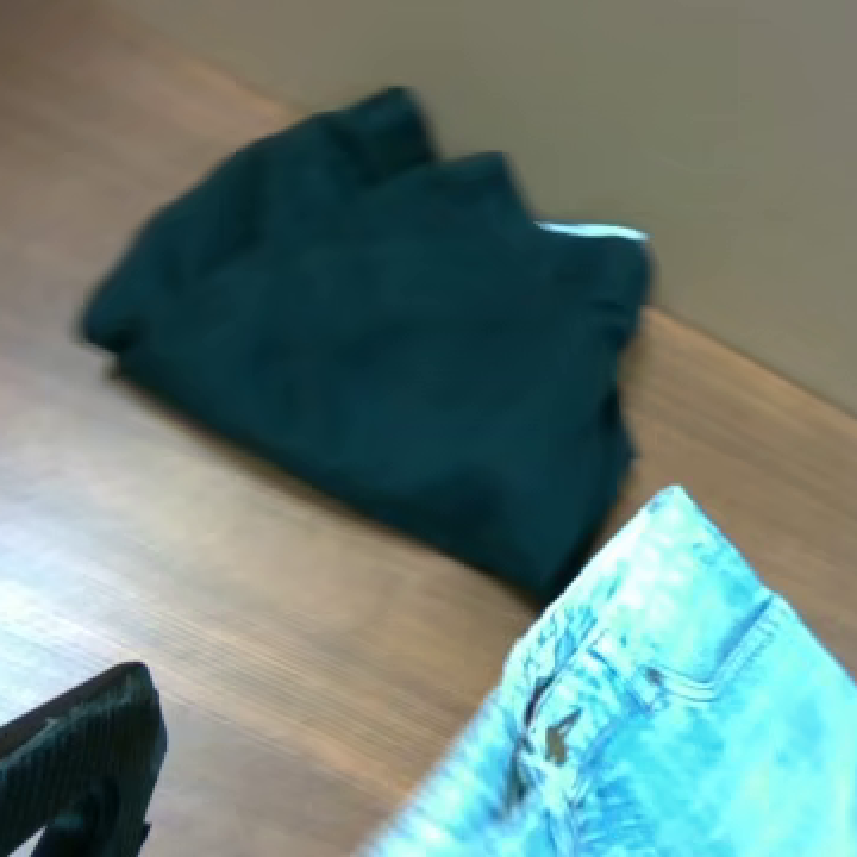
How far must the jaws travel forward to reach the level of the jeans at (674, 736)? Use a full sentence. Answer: Along the gripper's pointing direction, the jeans at (674, 736) lies ahead of the fingertips by 220 mm.
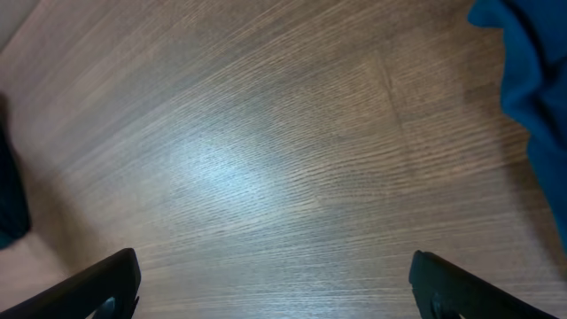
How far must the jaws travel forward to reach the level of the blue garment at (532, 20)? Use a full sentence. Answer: Along the gripper's pointing direction, the blue garment at (532, 20) lies ahead of the fingertips by 77 mm.
